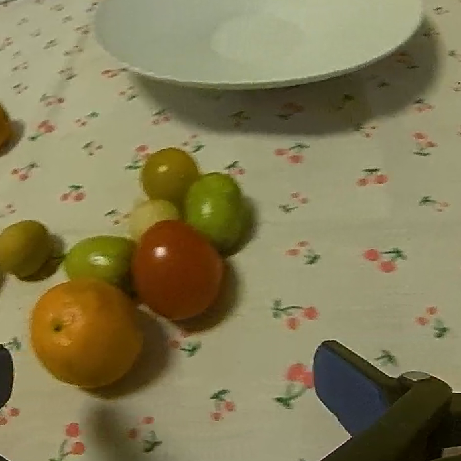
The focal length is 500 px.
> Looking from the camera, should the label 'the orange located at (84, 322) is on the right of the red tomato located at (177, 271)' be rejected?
Yes.
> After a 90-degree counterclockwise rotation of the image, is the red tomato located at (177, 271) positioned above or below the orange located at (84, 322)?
Above.
